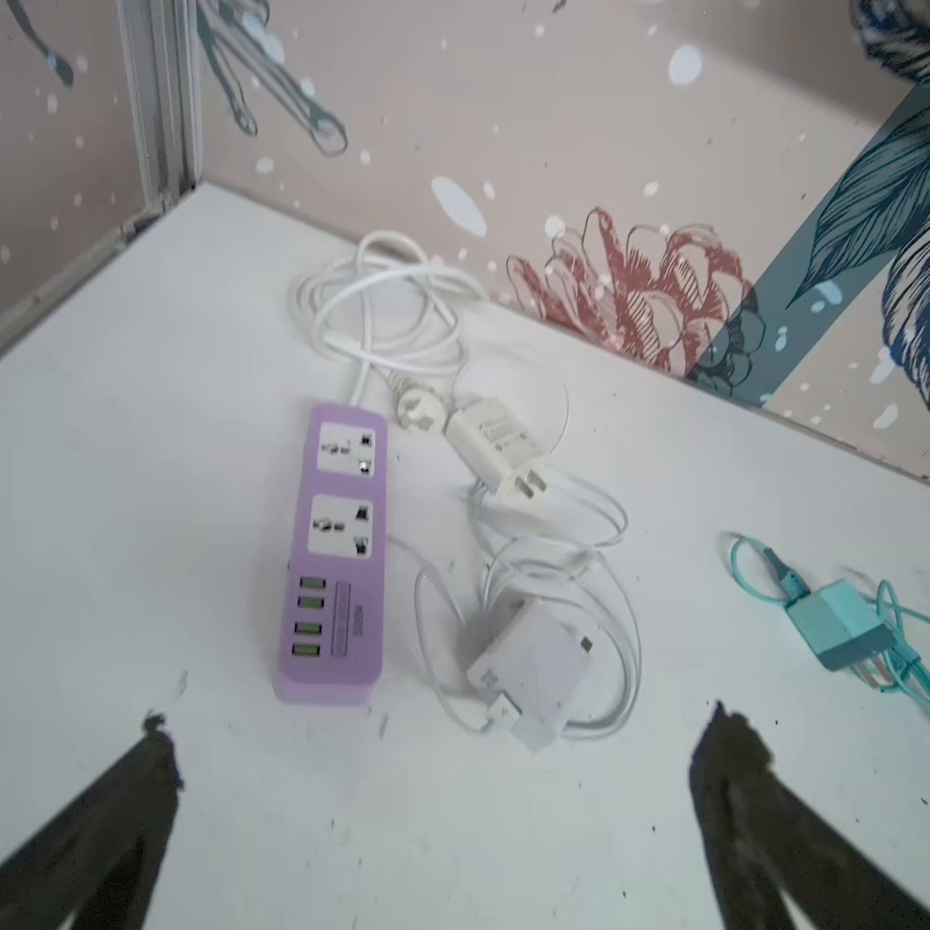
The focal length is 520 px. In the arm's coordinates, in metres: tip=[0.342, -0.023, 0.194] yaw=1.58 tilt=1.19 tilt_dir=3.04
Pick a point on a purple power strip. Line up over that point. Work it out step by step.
Purple power strip: at (337, 555)
Where the gripper would land: (310, 862)
Gap right in the image ~ -0.008 m, after correcting for the viewing angle (in raw pixels, the point is right of the landing spot)
Gap up in the image ~ 0.118 m
Image right, in the arm's axes = (cos(yaw), sin(yaw)) = (cos(1.58), sin(1.58)) = (-0.009, 1.000)
Image up, in the arm's axes = (-sin(yaw), cos(yaw)) = (-1.000, -0.009)
Move = gap right * image right + gap up * image up = -0.008 * (-0.009, 1.000) + 0.118 * (-1.000, -0.009) = (-0.118, -0.009) m
Goal = tip + move = (0.342, -0.023) + (-0.118, -0.009) = (0.224, -0.032) m
Distance to move = sqrt((-0.118)**2 + (-0.009)**2) = 0.118 m
Lined up already (within 0.02 m)? 0.118 >= 0.02, so no
